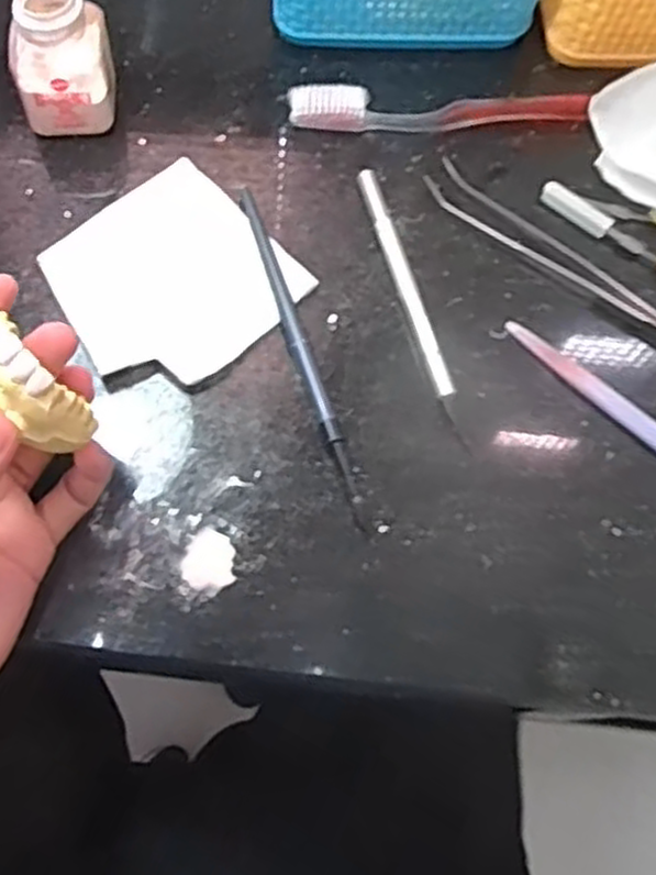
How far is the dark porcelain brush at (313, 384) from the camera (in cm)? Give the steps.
Edge pixels: (243, 190), (366, 533)
Real size across the view ≈ 15.5 cm
Size in the image = √((366 - 243)² + (533 - 190)²) = 364 px
Focal length ≈ 850 px
Distance = focal length · real size / size in the image = 850 · 15.5 / 364 = 36.2 cm
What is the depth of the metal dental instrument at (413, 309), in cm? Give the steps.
Edge pixels: (362, 168), (465, 449)
Real size across the view ≈ 13.0 cm
Size in the image = √((465 - 362)² + (449 - 168)²) = 299 px
Distance = focal length · real size / size in the image = 850 · 13.0 / 299 = 37.0 cm
